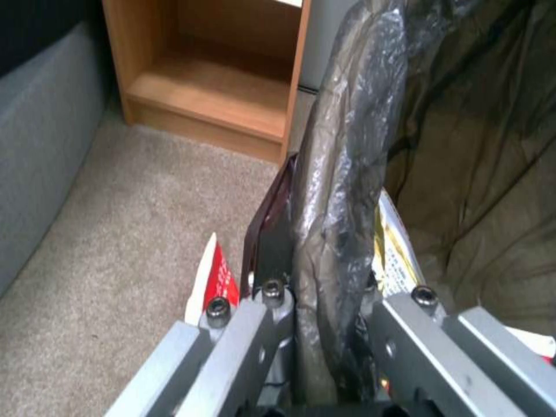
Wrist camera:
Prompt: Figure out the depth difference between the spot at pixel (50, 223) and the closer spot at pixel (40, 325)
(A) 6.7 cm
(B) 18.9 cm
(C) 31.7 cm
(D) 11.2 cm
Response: A

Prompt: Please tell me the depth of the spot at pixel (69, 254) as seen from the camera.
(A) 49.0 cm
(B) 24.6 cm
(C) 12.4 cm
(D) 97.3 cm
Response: A

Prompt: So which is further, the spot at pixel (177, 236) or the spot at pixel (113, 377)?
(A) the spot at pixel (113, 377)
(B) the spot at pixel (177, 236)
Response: B

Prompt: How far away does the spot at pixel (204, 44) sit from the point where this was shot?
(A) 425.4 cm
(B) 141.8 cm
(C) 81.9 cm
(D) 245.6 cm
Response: C

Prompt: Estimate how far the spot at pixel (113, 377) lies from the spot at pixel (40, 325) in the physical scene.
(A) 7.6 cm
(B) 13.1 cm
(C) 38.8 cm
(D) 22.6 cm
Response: B

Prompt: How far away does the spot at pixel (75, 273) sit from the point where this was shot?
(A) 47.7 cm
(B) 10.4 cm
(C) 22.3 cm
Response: A

